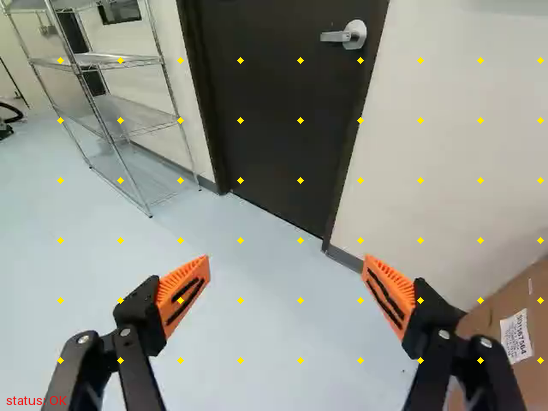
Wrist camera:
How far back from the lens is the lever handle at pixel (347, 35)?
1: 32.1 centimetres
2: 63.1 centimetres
2
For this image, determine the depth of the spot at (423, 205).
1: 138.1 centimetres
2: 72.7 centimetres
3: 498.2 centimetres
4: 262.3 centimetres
2
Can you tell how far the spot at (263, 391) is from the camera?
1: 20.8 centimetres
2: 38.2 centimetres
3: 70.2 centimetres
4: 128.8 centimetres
3
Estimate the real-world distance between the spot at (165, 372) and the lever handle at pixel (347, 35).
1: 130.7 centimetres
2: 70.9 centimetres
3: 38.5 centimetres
1
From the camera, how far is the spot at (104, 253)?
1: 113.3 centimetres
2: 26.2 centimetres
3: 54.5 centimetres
1
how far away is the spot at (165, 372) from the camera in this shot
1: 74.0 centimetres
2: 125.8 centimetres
1
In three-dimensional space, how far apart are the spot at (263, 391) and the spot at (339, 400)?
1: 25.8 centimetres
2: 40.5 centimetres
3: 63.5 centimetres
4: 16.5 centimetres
1
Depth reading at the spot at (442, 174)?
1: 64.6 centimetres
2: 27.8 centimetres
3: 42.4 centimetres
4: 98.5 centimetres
1
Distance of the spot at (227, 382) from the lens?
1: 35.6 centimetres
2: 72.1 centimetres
2
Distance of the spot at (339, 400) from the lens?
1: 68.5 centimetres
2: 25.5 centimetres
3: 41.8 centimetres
1
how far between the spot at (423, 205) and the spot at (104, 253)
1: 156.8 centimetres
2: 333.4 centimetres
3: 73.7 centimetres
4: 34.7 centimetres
1
